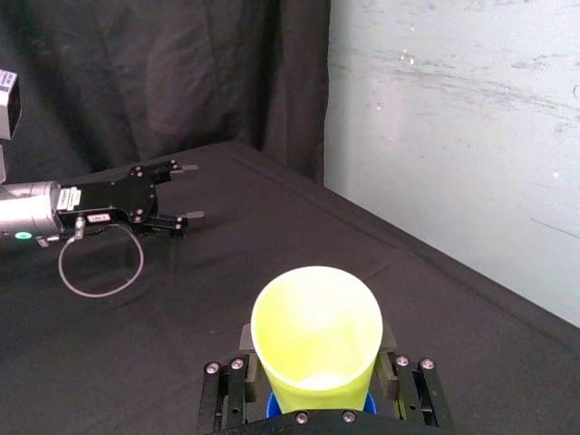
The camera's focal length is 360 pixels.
- Find the real distance, not the image one, between the yellow-green cup at (316, 334) and the spot at (77, 82). (Unit: centimeters) Format: JSON
- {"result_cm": 75.1}
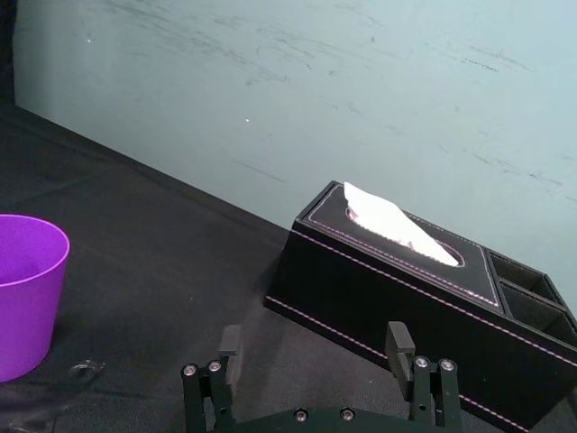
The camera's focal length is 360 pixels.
- Find the real distance, not the image one, between the purple cup at (27, 299) and the black tissue box at (406, 299). (Unit: centimeters) Format: JSON
- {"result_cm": 24.1}
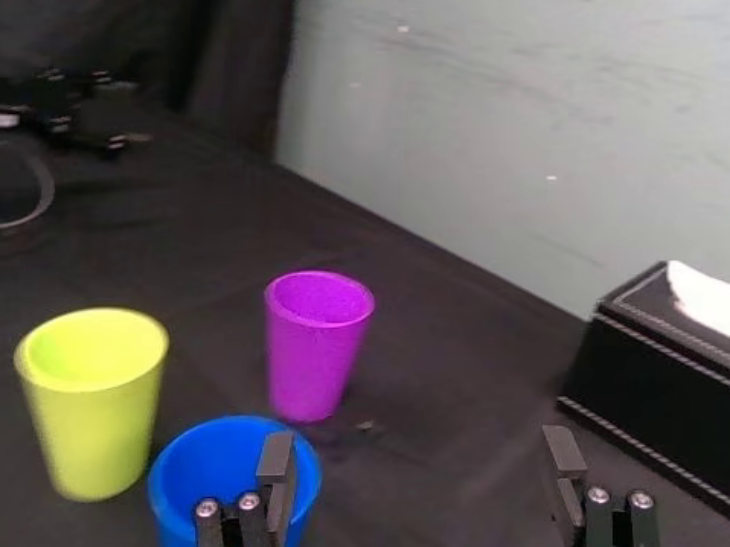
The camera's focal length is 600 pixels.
- Find the real distance, not the image one, between the black tissue box at (724, 371) and the blue cup at (198, 454). (Unit: centimeters) Format: JSON
- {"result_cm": 30.0}
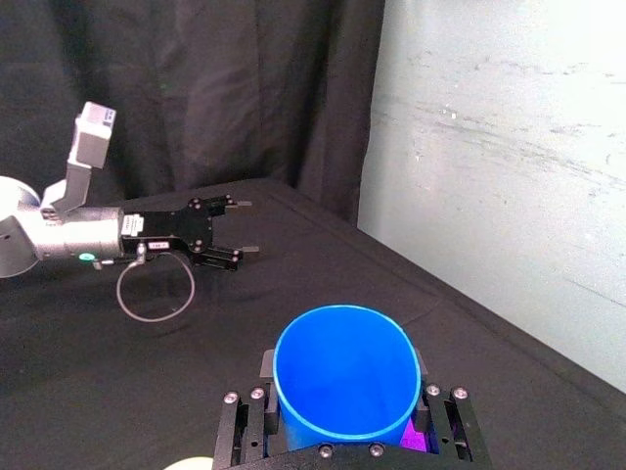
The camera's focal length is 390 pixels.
- Find the real distance, not the image one, between the spot at (380, 289) and the blue cup at (344, 376). (Unit: centimeters) Format: JSON
- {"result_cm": 37.4}
